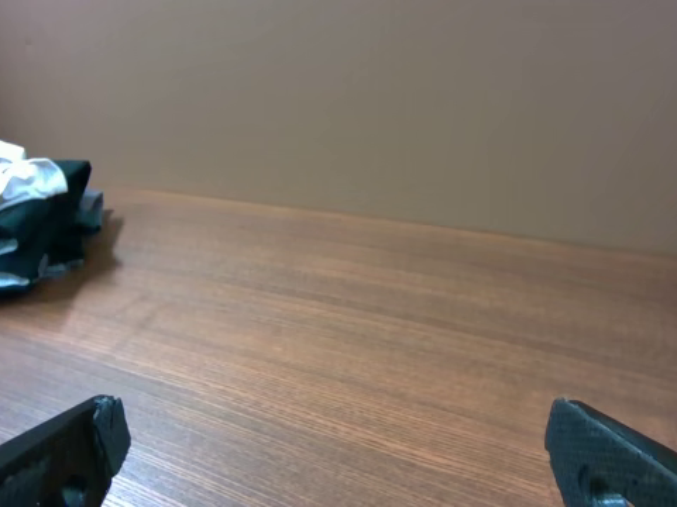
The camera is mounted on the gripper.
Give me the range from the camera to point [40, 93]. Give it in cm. Roughly 80.4 centimeters
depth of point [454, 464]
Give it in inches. Roughly 11.5 inches
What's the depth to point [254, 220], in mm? Roughly 661 millimeters
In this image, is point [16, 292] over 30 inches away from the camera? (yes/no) No
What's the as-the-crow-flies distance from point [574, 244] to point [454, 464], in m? Roughly 0.375 meters
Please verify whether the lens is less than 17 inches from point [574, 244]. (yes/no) No
